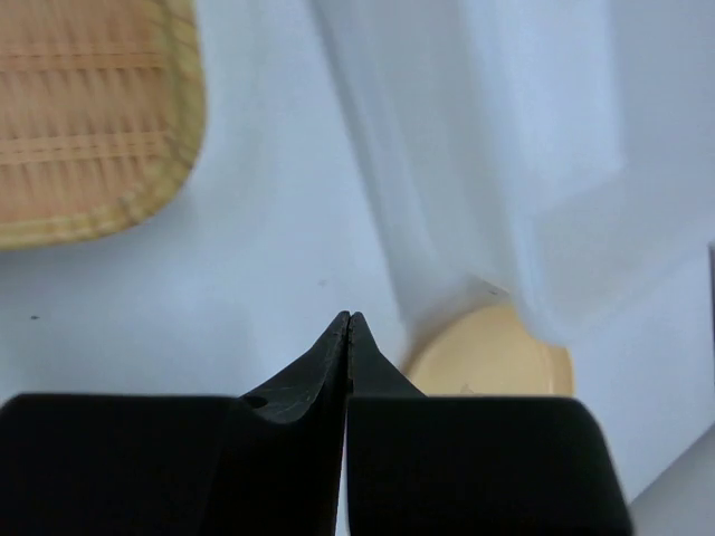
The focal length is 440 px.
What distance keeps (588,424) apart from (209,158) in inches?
10.30

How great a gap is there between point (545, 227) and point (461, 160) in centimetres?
16.1

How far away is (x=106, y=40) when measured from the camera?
0.671 feet

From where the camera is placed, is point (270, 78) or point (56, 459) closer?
point (56, 459)

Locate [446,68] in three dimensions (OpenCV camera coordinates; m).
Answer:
(0.041, -0.101, 0.225)

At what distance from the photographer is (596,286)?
26.7 cm

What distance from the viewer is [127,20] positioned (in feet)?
0.677

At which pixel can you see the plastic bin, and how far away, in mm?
[503,145], 205 mm

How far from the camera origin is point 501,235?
8.79 inches

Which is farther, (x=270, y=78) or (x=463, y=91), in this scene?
(x=270, y=78)

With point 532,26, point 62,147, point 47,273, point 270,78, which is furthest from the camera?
point 532,26

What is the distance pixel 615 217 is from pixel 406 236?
7.11 inches

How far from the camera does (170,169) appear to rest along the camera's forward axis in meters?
0.176

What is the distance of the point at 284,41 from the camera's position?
0.882ft

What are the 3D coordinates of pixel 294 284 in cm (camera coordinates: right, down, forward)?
(-4.9, 1.3, 29.5)

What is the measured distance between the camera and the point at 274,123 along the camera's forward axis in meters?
0.273

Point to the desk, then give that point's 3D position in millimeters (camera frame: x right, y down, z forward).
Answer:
[279, 246], at (-57, -12, 286)

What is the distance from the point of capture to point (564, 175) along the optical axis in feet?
1.309

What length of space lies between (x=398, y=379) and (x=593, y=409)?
47.3cm
